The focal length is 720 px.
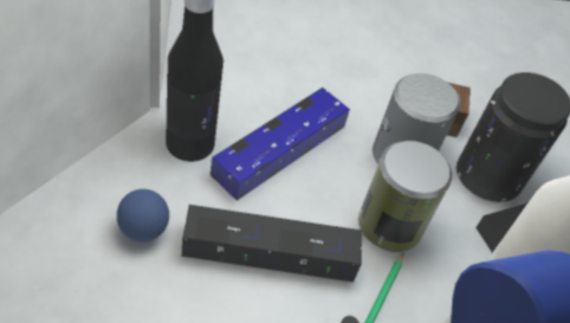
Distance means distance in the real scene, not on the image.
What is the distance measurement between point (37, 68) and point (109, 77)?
11.3 centimetres

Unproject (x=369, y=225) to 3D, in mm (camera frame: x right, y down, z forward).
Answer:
(91, 69, 799)

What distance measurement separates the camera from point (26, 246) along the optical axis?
74.9 centimetres

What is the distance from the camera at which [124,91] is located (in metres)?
0.821

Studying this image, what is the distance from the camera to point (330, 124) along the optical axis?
0.880m

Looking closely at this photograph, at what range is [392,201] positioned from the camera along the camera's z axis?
749mm

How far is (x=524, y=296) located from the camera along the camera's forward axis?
351 millimetres

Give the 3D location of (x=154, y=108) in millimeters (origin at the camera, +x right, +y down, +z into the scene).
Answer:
(-163, -67, 896)

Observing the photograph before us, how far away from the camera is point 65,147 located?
31.19 inches

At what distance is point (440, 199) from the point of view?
75.0 centimetres

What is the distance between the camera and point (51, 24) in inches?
25.89

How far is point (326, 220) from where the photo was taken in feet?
2.716

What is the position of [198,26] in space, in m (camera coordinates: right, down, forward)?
(-0.086, -0.133, 0.708)
